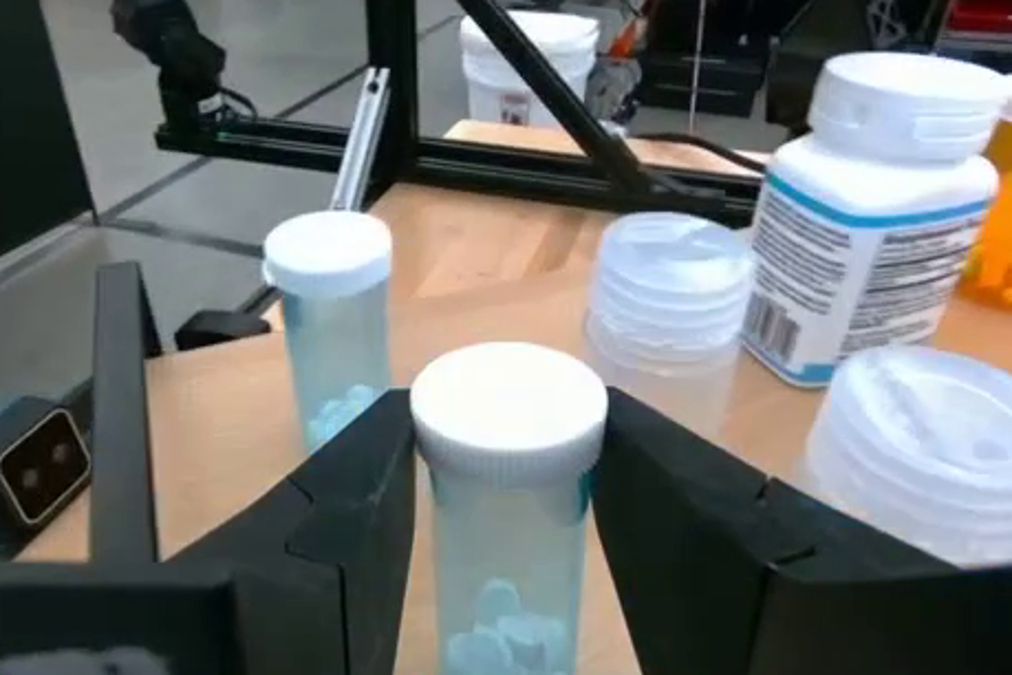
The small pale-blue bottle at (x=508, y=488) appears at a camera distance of 0.086m.
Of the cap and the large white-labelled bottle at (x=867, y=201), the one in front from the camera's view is the cap.
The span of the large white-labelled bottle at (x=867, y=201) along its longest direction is 0.088m.
